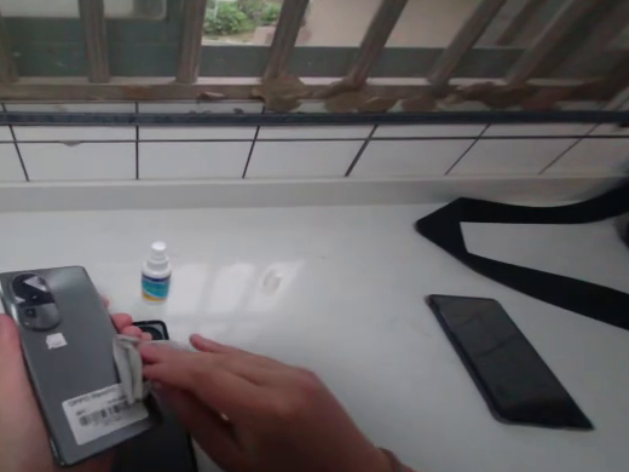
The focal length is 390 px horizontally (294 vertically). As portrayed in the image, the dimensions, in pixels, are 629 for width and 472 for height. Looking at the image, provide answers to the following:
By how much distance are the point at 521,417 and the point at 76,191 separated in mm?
545

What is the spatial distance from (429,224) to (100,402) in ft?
1.717

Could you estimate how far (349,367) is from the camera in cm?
42.8

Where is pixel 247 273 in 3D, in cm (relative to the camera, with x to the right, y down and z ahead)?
(-8.0, 6.2, 48.2)

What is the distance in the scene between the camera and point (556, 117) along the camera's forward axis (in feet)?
2.138

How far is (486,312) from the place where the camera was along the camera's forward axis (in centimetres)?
53.0

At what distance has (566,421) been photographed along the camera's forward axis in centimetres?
43.8

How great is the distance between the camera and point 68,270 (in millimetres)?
261

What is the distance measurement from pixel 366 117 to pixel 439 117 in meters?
0.092

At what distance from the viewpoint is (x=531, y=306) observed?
1.835ft

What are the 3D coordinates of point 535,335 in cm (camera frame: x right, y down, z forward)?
(20.2, 13.4, 51.8)

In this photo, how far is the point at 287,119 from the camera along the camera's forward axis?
1.606 ft

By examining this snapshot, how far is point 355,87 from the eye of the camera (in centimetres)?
50.0

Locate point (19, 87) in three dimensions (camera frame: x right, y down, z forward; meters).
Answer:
(-0.302, -0.217, 0.330)

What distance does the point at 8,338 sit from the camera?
7.49 inches
